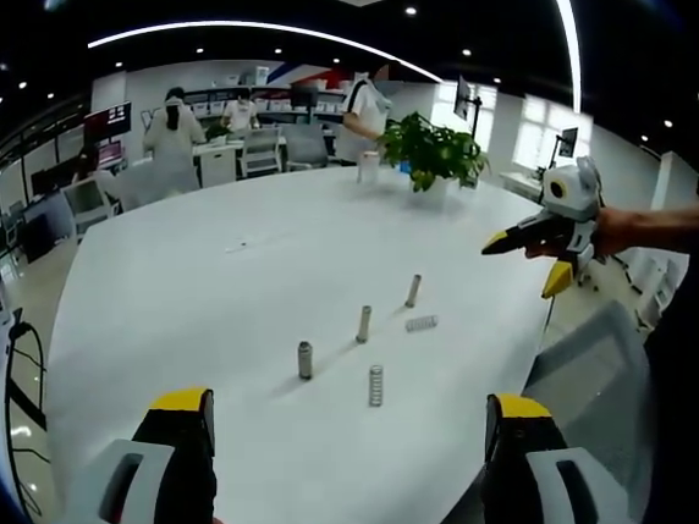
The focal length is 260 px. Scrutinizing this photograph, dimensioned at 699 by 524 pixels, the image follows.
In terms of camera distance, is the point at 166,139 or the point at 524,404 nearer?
the point at 524,404

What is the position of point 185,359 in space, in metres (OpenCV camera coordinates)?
(-0.219, 0.125, 0.274)

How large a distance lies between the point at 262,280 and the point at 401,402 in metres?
0.31

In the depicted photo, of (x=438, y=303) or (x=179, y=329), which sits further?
(x=438, y=303)

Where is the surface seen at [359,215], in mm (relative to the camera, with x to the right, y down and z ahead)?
(30, -136, 747)

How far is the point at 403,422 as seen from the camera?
23.9cm

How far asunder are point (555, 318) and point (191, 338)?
7.587 feet

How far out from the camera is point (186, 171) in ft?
3.61

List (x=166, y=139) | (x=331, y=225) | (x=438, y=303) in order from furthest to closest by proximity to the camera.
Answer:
(x=166, y=139) → (x=331, y=225) → (x=438, y=303)

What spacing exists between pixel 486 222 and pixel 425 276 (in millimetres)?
536

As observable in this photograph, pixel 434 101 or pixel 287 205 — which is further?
pixel 434 101

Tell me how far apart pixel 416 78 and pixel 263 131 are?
4.82 metres

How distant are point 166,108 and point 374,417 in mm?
2651

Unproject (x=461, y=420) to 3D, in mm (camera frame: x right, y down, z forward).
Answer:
(129, 182, 237)

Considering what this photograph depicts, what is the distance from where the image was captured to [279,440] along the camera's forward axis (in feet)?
0.68

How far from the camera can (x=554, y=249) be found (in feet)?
0.91

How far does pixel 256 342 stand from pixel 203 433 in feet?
0.89

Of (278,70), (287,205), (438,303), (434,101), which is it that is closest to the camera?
(438,303)

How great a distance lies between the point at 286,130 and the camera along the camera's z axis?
214.8 cm

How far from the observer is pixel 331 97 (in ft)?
16.85

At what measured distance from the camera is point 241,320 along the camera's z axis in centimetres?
35.1

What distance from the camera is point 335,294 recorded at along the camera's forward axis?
42.3 centimetres

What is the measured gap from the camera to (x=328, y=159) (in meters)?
2.36
